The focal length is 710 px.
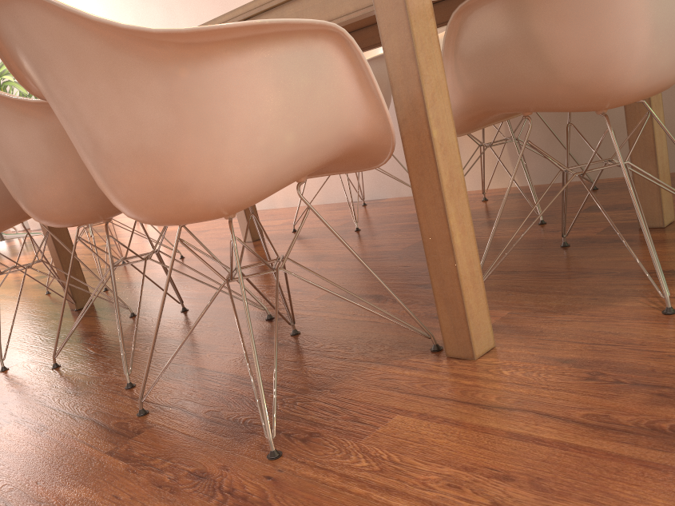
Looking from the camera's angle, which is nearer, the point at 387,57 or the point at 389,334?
the point at 387,57

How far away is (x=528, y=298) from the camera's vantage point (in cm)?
174

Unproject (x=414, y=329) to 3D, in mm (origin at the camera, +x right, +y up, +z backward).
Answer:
(166, -167, -1526)

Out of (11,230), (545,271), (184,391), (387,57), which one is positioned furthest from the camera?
(11,230)

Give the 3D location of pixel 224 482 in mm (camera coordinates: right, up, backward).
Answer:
(-195, -393, -1180)

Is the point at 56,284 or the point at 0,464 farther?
the point at 56,284

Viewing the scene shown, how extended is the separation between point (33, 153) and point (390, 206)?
2099mm

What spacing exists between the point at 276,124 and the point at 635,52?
73cm

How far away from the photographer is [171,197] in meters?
1.24

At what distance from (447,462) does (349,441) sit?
0.68 feet

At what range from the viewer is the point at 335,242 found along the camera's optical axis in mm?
3004

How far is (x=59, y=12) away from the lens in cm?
111

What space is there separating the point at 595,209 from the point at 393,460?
1.65 m

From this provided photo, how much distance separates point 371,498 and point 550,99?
950mm

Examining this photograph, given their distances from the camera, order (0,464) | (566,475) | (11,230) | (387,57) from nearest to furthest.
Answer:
1. (566,475)
2. (387,57)
3. (0,464)
4. (11,230)

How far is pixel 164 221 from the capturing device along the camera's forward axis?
4.33 feet

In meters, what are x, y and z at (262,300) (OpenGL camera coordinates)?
(-0.25, -0.16, -2.34)

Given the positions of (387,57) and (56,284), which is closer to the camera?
(387,57)

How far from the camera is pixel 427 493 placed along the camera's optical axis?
1009 millimetres

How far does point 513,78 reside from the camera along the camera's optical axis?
1.54m

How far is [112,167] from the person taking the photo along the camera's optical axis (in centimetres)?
127

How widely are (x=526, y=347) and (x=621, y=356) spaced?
197mm

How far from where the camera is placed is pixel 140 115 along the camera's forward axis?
1.18m
